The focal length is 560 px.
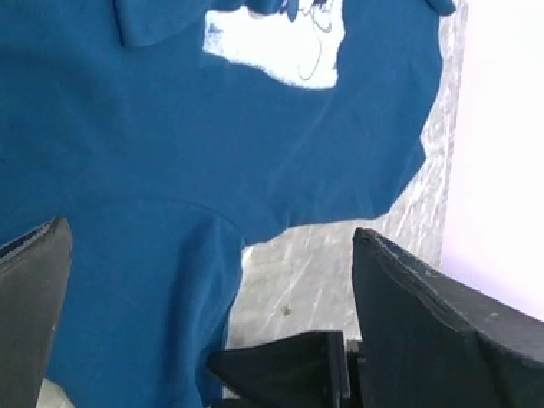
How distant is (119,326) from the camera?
304 millimetres

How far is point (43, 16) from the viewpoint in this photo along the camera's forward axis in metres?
0.23

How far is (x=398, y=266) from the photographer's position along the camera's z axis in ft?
0.37

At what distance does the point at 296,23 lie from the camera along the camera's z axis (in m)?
0.42

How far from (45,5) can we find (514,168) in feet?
2.37

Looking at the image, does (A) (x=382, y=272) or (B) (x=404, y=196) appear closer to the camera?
(A) (x=382, y=272)

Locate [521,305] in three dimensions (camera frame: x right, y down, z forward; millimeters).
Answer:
(339, 137, 798)

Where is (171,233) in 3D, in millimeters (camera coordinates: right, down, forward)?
(-59, 17, 328)

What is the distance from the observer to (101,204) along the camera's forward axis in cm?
28.1

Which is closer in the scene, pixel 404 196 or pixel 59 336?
pixel 59 336

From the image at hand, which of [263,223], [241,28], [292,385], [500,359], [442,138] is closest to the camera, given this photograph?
[500,359]

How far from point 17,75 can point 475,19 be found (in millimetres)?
769

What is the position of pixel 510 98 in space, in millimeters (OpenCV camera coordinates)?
(337, -151, 812)

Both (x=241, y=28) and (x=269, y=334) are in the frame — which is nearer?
(x=241, y=28)

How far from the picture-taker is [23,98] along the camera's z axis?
234mm

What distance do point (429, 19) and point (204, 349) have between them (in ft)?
1.62

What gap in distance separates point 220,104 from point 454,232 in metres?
0.58

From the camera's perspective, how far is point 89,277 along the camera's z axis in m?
0.28

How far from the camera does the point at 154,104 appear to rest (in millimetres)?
306

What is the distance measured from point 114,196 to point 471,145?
66.6 cm

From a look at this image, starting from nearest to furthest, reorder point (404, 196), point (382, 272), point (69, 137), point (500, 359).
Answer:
point (500, 359) → point (382, 272) → point (69, 137) → point (404, 196)

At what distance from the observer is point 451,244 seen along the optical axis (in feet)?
2.77

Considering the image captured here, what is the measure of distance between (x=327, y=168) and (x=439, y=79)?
286mm
